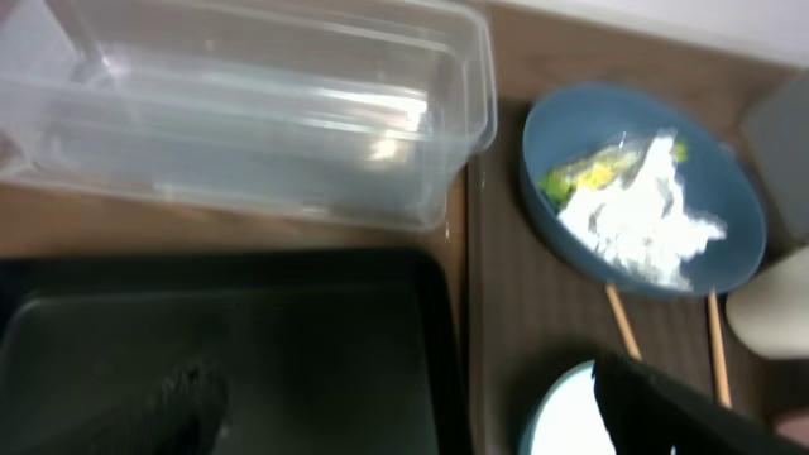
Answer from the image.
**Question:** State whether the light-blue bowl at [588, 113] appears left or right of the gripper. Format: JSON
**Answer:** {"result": "right"}

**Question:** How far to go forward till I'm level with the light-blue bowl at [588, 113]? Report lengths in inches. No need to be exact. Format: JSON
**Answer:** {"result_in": 12}

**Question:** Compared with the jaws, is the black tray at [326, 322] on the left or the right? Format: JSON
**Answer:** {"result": "left"}

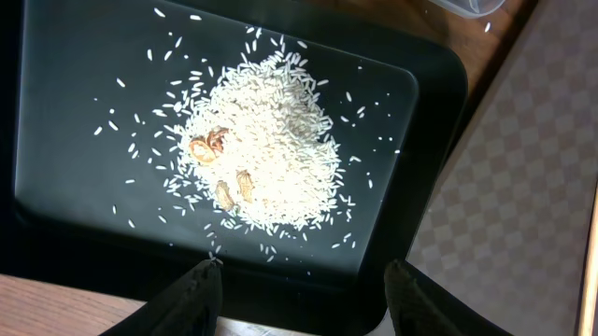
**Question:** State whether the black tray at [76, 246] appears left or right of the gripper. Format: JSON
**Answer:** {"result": "left"}

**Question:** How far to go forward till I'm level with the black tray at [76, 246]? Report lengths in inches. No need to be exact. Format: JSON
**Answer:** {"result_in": 4}

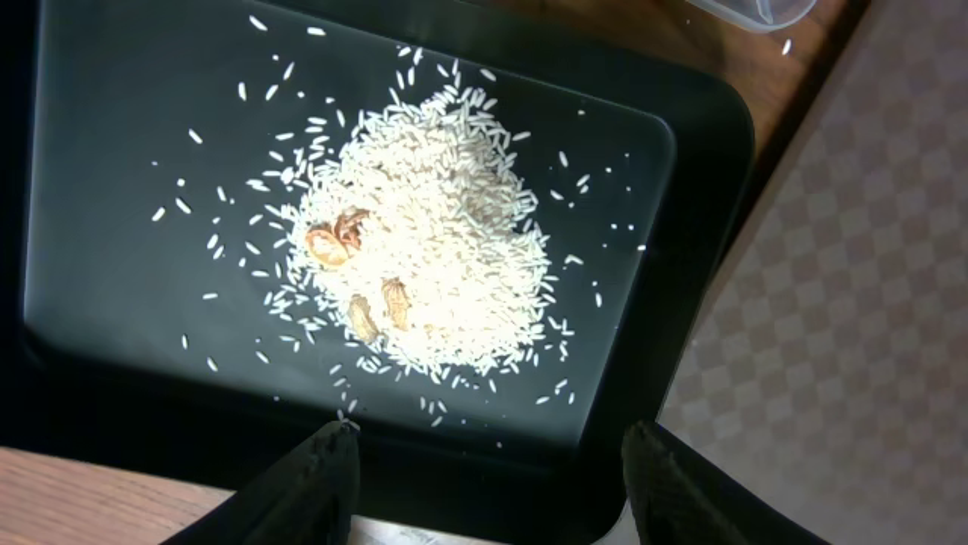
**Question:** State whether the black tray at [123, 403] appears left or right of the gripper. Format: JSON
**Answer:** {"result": "left"}

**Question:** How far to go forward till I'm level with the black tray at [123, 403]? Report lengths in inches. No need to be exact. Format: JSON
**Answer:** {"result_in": 4}

